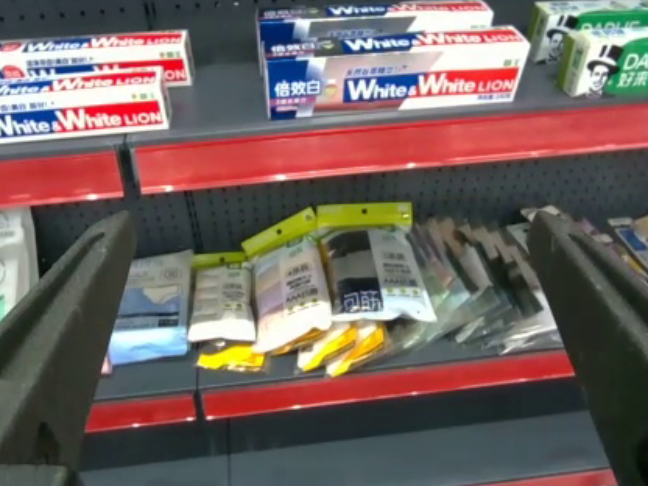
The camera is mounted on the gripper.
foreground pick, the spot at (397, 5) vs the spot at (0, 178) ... The spot at (0, 178).
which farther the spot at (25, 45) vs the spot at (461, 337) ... The spot at (461, 337).
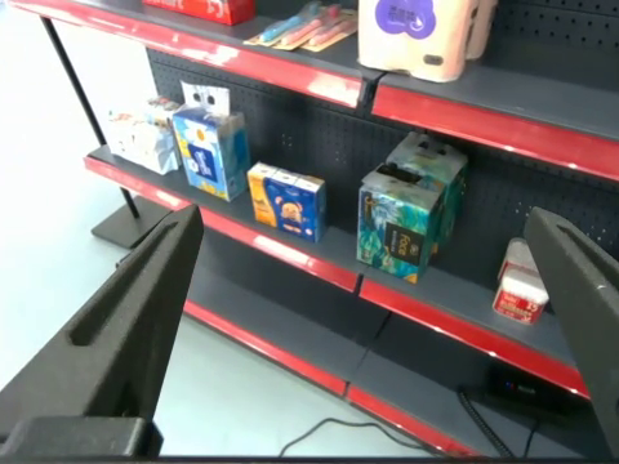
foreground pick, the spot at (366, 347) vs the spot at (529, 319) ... The spot at (529, 319).
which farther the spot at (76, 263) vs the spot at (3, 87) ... The spot at (3, 87).
